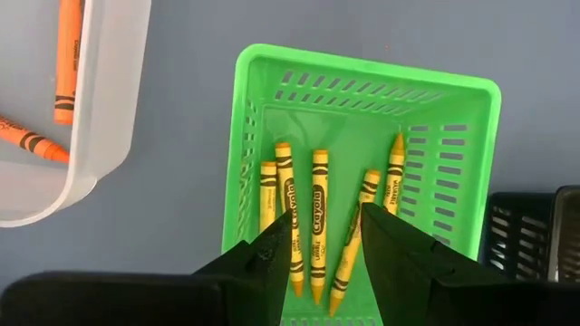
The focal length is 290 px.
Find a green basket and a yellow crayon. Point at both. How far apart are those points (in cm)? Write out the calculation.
Green basket: pixel (331, 102), depth ~ 16.0 cm
Yellow crayon: pixel (283, 146), depth ~ 16.5 cm
Offset in the image plane ~ 3.5 cm
Depth offset = 16.5 - 16.0 = 0.5 cm
Distance = sqrt(offset in the image plane**2 + depth offset**2) = sqrt(3.5**2 + 0.5**2) = 3.5 cm
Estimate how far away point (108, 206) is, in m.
0.160
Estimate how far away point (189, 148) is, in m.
0.164
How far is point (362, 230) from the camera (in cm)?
10.1
